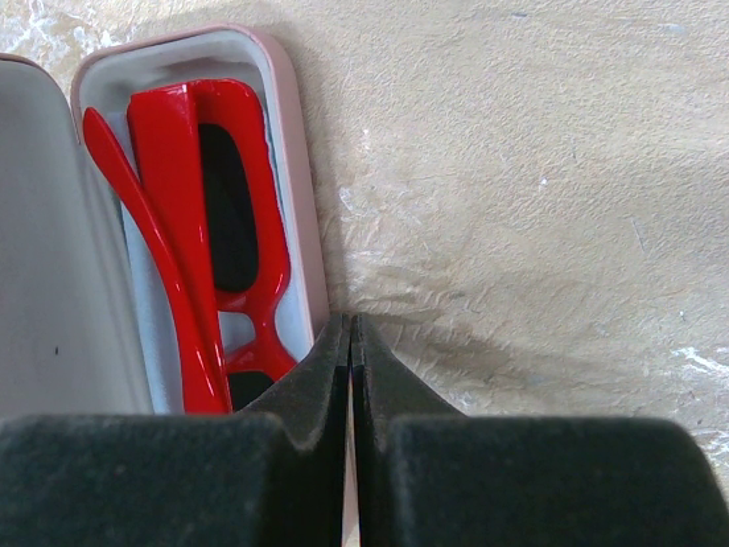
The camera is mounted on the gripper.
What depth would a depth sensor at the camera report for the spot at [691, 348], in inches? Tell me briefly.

Roughly 4.9 inches.

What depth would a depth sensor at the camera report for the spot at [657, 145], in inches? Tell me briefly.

Roughly 4.5 inches.

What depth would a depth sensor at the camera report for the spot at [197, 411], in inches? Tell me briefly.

Roughly 5.7 inches.

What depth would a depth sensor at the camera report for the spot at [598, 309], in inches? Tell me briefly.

Roughly 5.1 inches.

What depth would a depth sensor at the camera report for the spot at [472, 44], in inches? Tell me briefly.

Roughly 4.8 inches.

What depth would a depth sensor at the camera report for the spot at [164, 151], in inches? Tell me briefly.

Roughly 5.1 inches.

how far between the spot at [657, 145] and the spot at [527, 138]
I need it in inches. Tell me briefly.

roughly 1.1 inches

